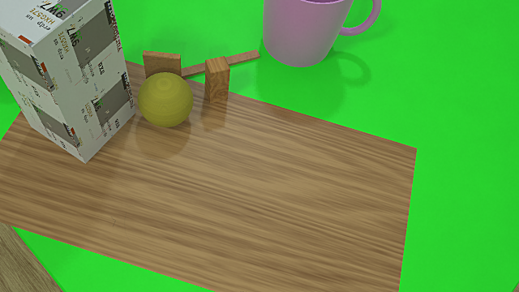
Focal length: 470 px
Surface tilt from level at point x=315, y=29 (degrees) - 87 degrees
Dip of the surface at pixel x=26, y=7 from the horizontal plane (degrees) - 0 degrees
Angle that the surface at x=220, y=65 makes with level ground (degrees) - 0 degrees
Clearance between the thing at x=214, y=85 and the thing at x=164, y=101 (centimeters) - 2.0 cm
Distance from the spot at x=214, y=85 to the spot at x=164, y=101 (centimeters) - 6.3 cm
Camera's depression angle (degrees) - 60 degrees
